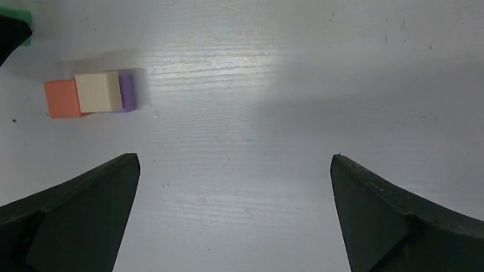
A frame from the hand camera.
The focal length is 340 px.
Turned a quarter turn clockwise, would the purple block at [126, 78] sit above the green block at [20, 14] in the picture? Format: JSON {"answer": "no"}
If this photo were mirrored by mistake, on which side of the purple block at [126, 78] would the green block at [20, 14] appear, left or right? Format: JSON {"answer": "right"}
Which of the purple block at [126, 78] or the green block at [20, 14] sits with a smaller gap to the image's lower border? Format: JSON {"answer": "the purple block"}
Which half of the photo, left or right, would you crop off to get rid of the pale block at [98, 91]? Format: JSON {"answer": "left"}
